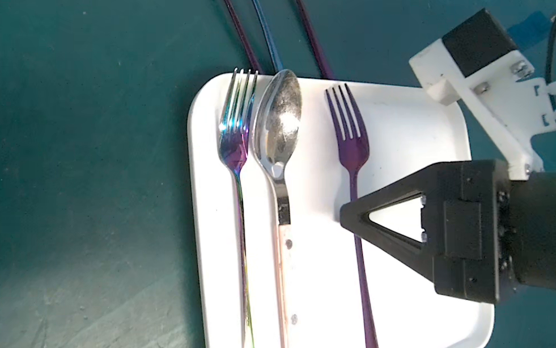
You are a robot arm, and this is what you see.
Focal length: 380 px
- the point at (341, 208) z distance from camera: 30 centimeters
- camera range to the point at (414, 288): 36 centimeters
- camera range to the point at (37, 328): 17 centimeters
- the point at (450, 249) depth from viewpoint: 24 centimeters
